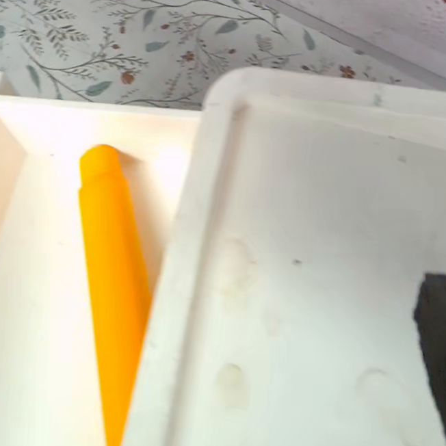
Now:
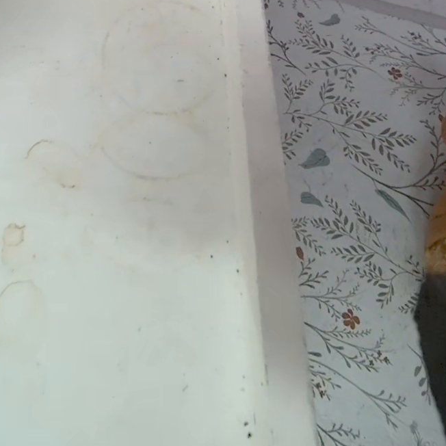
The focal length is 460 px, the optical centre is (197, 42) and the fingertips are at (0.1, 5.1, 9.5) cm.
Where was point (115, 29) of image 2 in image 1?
[441, 228]
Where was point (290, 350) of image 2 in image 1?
out of view
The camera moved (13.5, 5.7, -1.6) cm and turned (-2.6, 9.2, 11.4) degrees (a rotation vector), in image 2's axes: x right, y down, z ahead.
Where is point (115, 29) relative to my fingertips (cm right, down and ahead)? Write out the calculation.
In image 1: (441, 228)
Lens distortion: small
With the camera's turn undone = (441, 228) rotated by (2.6, -9.2, -11.4) degrees = (377, 152)
Disparity in x = 377 - 115 = 262 px
Pixels from centre = 377 - 197 = 180 px
Depth = (focal length * move right - pixels from centre * move ahead) / disparity = (460 * 13.5 - 180 * (-1.6)) / 262 = (6210 - (-288)) / 262 = 6498 / 262 = 24.8 cm
Right of the camera = (x - centre x) * depth / focal length = (115 - 197) * 24.8 / 460 = -4.4 cm
Down from the camera = (y - centre y) * depth / focal length = (29 - 42) * 24.8 / 460 = -0.7 cm
Offset = (right, down, depth) - fingertips = (-4.4, -0.7, 24.8) - (0.1, 5.1, 9.5) = (-4.5, -5.8, 15.3) cm
If I closed now, would that point be between the fingertips? no
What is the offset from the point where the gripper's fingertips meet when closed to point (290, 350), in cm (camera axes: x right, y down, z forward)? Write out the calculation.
In image 1: out of view, so can't triangulate
Depth ~ 15.5 cm
Right of the camera ~ 3.1 cm
Down from the camera ~ 9.7 cm
Offset = (right, down, depth) - fingertips = (3.1, 9.7, 15.5) - (0.1, 5.1, 9.5) = (3.0, 4.6, 6.0) cm
If I closed now, would that point be between the fingertips? no
